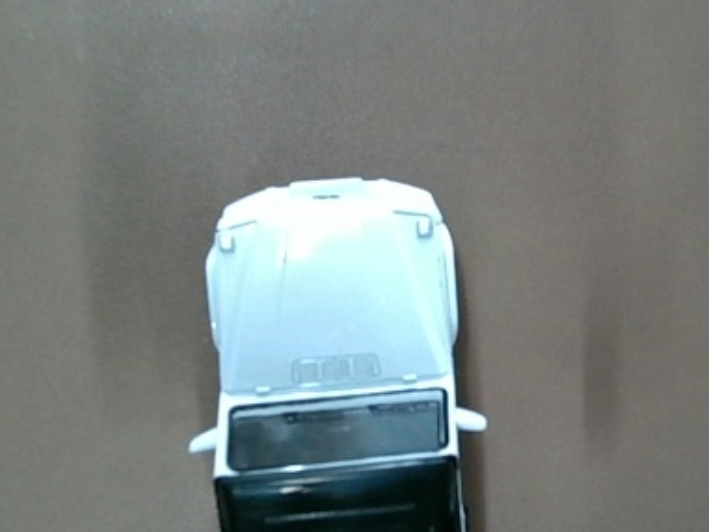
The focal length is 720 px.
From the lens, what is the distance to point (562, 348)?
0.173 m

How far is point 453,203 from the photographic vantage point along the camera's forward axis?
171 mm

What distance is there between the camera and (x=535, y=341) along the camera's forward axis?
0.173m

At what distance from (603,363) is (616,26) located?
81mm

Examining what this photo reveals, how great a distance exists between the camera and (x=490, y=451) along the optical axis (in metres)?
0.175

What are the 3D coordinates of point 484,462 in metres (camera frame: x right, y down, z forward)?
(0.032, 0.049, 0.175)

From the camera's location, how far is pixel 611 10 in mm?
166

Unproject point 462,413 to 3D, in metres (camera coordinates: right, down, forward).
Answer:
(0.026, 0.036, 0.171)

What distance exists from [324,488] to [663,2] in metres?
0.134

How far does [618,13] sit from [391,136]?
0.201ft

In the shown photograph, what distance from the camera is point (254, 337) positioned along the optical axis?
0.142m

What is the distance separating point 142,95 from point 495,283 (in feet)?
0.304

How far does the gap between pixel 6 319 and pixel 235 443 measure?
0.248ft

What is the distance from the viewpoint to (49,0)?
6.73 inches

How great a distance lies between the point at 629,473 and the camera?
174mm

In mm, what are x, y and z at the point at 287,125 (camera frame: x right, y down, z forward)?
(-15, -32, 171)

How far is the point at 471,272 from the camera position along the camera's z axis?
17.2 centimetres

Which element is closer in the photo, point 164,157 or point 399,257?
point 399,257

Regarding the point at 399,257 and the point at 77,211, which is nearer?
the point at 399,257

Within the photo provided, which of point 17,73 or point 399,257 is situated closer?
point 399,257

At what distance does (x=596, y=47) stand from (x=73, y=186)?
126mm
